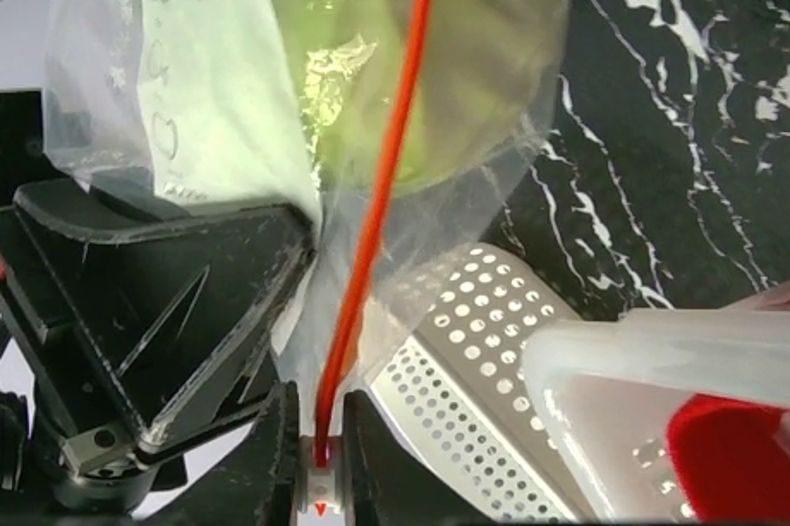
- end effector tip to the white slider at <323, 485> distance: 2.5 cm
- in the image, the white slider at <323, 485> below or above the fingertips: below
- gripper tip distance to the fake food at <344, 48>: 7.4 cm
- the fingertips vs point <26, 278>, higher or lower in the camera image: lower
